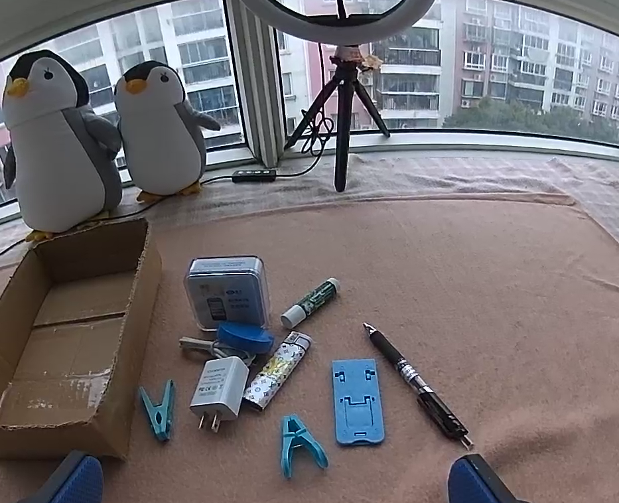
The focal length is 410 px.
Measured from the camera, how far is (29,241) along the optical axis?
0.570 metres

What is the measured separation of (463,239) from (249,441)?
0.356 m

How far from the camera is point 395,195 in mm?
585

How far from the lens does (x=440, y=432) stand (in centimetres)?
28.2

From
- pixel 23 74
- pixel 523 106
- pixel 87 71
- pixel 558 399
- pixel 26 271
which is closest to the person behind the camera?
pixel 558 399

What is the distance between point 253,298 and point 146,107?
0.358m

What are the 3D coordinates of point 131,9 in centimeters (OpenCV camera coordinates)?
(-26.2, -40.2, 52.7)

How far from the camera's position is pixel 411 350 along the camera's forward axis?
0.351m

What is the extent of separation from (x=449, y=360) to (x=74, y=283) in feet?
1.422

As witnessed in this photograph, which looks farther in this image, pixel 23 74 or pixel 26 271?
pixel 23 74

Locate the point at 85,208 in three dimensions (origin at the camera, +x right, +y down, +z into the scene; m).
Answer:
(-0.341, -0.080, 0.568)

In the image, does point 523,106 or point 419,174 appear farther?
point 523,106

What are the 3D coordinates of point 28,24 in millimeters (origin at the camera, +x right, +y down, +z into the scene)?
(-415, -391, 461)

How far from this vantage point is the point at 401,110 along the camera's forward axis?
73.6cm

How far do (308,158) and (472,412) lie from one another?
0.520 m

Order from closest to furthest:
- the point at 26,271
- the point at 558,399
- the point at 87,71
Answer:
the point at 558,399 → the point at 26,271 → the point at 87,71

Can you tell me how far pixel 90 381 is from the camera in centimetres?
32.6

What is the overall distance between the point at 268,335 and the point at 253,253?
0.151m

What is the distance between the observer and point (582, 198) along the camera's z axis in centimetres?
59.9

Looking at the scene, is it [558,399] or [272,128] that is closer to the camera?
[558,399]

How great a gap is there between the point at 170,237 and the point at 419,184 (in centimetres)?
37.4

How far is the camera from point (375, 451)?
0.273 meters

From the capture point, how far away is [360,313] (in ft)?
1.281
